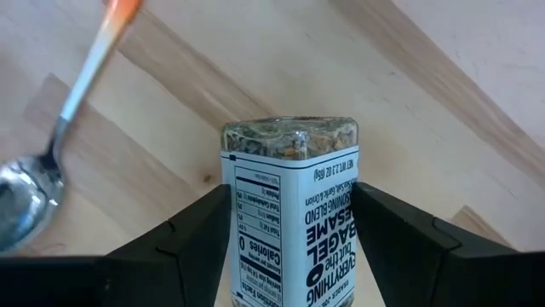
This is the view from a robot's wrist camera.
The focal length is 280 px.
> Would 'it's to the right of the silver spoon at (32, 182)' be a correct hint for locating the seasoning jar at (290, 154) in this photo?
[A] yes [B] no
A
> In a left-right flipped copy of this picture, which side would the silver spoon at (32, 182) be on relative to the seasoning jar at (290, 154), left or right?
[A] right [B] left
A
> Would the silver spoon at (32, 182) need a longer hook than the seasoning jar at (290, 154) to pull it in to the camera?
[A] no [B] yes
B
